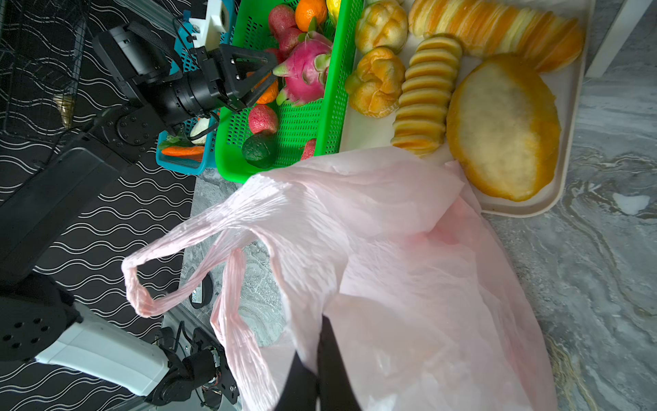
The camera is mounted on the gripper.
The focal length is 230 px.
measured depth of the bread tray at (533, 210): 0.243 m.
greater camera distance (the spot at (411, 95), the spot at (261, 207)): The spot at (411, 95).
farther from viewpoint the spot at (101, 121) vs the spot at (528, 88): The spot at (101, 121).
